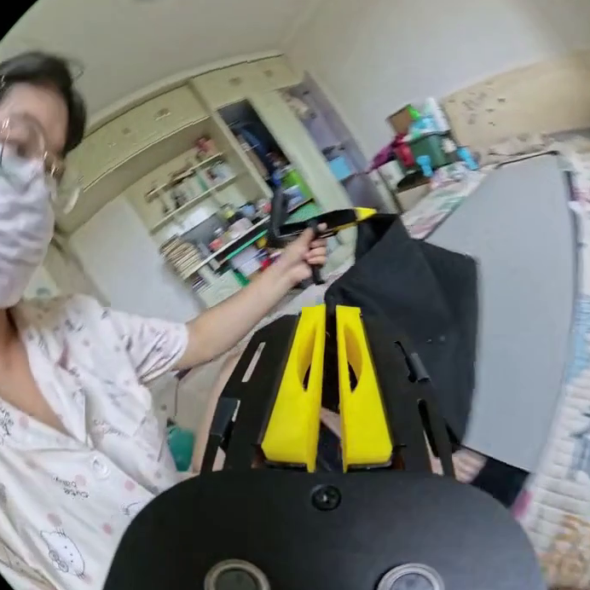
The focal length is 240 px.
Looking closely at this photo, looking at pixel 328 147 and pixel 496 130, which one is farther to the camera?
pixel 328 147

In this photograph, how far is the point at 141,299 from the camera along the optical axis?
3.83 meters

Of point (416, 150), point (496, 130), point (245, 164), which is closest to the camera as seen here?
point (496, 130)

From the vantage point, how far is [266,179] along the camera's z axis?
3.58 metres

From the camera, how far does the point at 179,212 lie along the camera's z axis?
148.62 inches

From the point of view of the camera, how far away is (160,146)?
3.13m

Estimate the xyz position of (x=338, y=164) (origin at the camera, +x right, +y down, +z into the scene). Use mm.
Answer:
(708, -2375, 3989)

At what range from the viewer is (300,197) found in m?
3.77

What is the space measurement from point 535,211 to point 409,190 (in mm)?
2367

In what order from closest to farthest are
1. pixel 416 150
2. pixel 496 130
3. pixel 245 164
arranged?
pixel 496 130 → pixel 416 150 → pixel 245 164

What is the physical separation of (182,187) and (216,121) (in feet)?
3.91

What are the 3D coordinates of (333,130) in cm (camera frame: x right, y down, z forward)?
(59.4, -295.4, 376.6)

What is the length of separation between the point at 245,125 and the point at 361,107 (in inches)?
73.52

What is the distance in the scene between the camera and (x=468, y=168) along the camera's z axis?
6.123 ft

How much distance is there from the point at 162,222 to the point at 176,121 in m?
1.63

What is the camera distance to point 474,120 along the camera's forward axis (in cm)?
187.5

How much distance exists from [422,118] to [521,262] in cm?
294.2

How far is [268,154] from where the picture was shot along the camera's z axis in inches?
141.61

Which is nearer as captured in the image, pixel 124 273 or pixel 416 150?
pixel 416 150

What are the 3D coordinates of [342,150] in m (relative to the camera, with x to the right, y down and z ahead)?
(0.790, -2.689, 3.997)

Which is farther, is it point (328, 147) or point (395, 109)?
point (328, 147)

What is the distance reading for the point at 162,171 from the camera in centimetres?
368.4

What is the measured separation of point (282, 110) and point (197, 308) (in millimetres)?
3614
